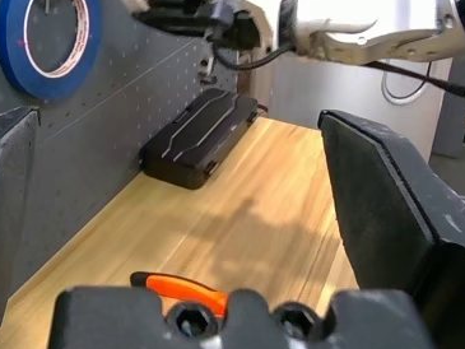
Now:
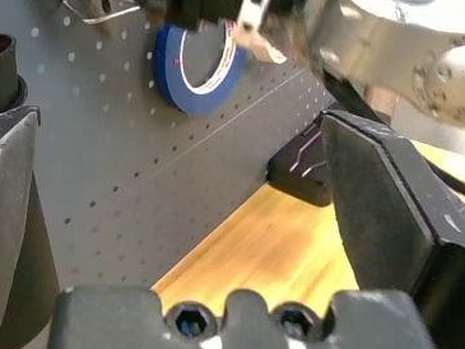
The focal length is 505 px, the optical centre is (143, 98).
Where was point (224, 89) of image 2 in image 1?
[81, 74]
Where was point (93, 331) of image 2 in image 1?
on the gripper
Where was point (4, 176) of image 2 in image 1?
on the gripper
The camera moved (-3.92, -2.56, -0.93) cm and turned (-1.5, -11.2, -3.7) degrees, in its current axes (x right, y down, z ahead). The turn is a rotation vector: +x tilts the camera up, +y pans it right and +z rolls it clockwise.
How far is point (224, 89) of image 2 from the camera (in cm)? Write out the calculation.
Same point in image 1: (81, 74)
Lens distortion: small
With the camera's turn undone = (81, 74) rotated by (1.5, 11.2, 3.7) degrees = (182, 60)
Shift in x = 182 − 224 = -42 px
Pixels from centre = 182 − 143 = 39 px
Depth = (focal length × move right − pixels from centre × move ahead) / shift = (505 × (-3.92) − 39 × (-0.93)) / (-42) = (-1979.6 − (-36.27)) / (-42) = -1943.33 / (-42) = 46.3 cm
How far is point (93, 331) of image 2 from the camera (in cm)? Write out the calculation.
Same point in image 1: it moves with the camera, so can't triangulate
Depth ≈ 5.7 cm
